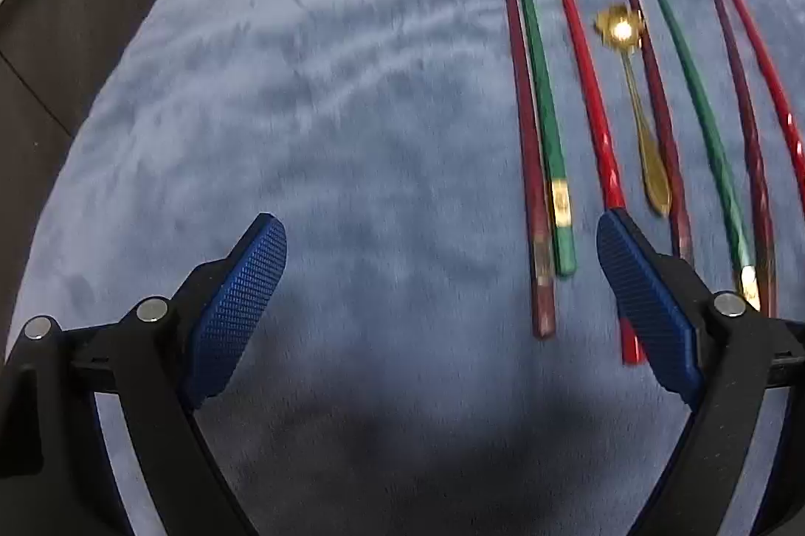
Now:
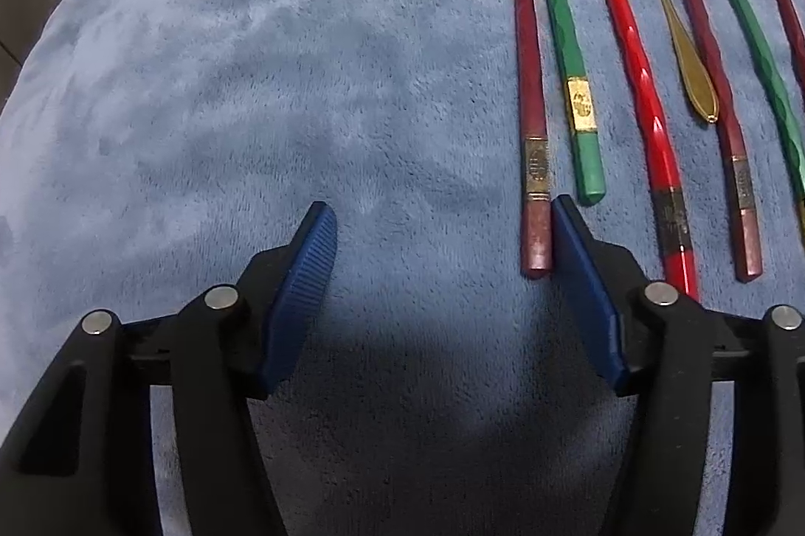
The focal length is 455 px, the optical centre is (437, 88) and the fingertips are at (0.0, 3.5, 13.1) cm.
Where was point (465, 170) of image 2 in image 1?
[473, 251]
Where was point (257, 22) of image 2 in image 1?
[306, 128]
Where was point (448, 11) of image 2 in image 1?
[460, 125]
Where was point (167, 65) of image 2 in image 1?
[231, 160]
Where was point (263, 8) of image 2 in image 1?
[309, 115]
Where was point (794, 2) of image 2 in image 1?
[753, 98]
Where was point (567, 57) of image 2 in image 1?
[552, 163]
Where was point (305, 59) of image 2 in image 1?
[348, 163]
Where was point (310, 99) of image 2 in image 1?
[353, 196]
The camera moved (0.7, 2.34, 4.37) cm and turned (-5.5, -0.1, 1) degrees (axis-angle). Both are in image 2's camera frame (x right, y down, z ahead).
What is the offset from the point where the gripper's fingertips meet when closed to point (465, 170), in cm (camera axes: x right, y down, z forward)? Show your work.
Match in image 1: (473, 251)
Lens distortion: too large to triangulate
Depth ≈ 12.6 cm
Right of the camera = (x - centre x) * depth / focal length = (465 - 437) * 12.6 / 455 = 0.8 cm
Down from the camera = (y - centre y) * depth / focal length = (170 - 88) * 12.6 / 455 = 2.3 cm
Offset = (right, down, depth) - fingertips = (0.8, 2.3, 12.6) - (0.0, 3.5, 13.1) = (0.8, -1.2, -0.5) cm
Between the fingers? maybe
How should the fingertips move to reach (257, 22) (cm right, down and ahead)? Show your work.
Match in image 1: (306, 128)
Lens distortion: too large to triangulate
Depth ≈ 15.4 cm
Right of the camera ≈ -6.5 cm
Down from the camera ≈ -2.4 cm
Offset = (right, down, depth) - fingertips = (-6.5, -2.4, 15.4) - (0.0, 3.5, 13.1) = (-6.5, -5.9, 2.3) cm
Between the fingers? no
